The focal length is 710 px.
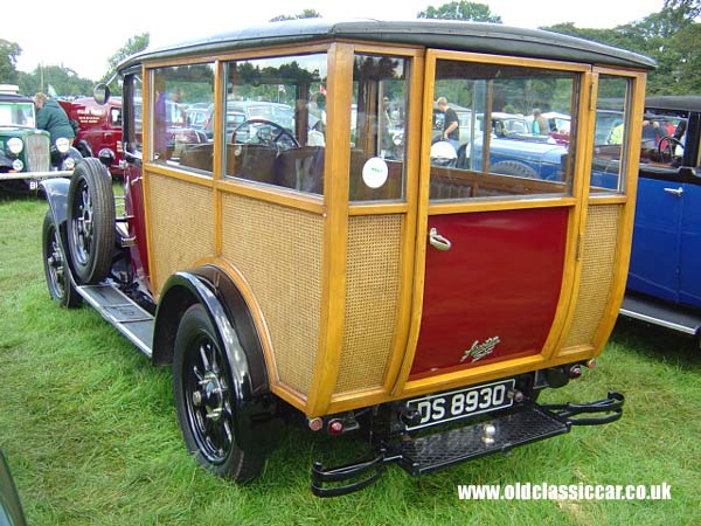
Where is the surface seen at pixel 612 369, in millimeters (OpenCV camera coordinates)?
(1821, 742, 4941)

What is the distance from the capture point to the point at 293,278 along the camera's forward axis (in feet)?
9.23

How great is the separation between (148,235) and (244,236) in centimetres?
146

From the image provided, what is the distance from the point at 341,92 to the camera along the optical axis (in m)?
2.51

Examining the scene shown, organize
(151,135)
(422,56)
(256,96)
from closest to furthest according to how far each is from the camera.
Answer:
(422,56) < (256,96) < (151,135)

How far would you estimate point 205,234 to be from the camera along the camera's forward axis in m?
3.57

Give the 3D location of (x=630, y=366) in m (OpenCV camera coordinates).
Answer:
(1.97, 0.73, 5.01)

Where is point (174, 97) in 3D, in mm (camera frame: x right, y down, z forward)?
(-986, -927, 3990)

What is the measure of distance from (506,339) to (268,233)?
1165mm

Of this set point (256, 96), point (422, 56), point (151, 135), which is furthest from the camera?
point (151, 135)

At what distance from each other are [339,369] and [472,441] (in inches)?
34.5

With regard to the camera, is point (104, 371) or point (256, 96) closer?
point (256, 96)

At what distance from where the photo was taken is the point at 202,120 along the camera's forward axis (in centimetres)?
368

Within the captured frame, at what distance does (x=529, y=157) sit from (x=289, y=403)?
1.58 m

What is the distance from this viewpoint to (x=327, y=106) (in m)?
2.55

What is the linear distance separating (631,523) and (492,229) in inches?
58.2

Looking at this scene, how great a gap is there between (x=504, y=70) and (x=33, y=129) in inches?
464

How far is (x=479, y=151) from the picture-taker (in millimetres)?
3426

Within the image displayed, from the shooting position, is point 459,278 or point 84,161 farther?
point 84,161

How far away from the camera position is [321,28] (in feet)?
8.16

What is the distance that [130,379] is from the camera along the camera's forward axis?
4406mm

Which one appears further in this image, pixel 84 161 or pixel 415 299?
pixel 84 161

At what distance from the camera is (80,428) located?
3867 millimetres
